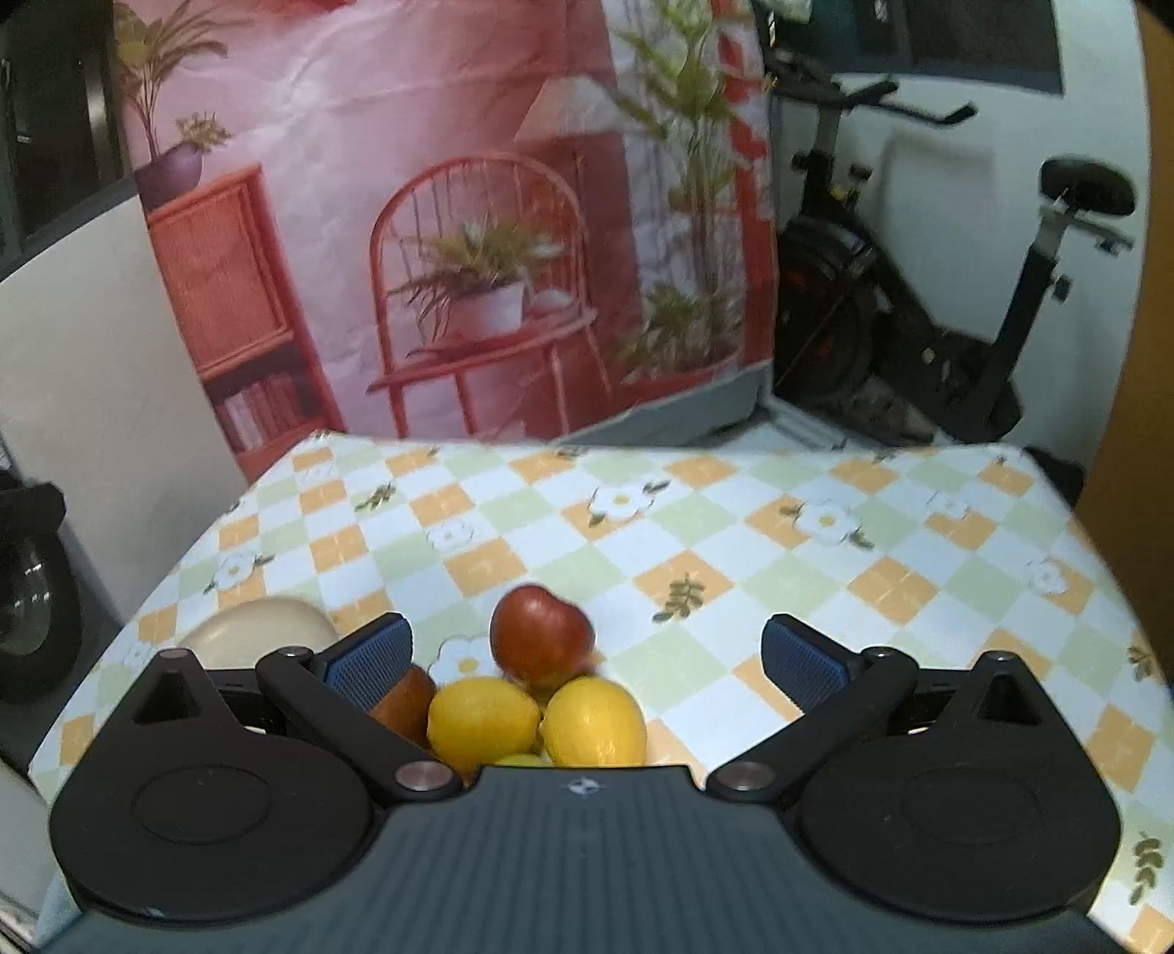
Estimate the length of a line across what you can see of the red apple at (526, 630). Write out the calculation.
True size ≈ 6.6 cm
Edge pixels: (493, 612), (587, 665)
Size in the image = √((587 − 493)² + (665 − 612)²) = 108 px
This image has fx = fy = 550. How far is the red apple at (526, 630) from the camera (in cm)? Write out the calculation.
Distance from the camera = focal length × true size / size in the image = 550 × 6.6 / 108 = 33.6 cm
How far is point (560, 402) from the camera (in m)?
1.103
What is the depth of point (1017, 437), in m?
1.079
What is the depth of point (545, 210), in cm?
89.9
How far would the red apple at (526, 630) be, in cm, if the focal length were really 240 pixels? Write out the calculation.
Distance from the camera = focal length × true size / size in the image = 240 × 6.6 / 108 = 14.7 cm
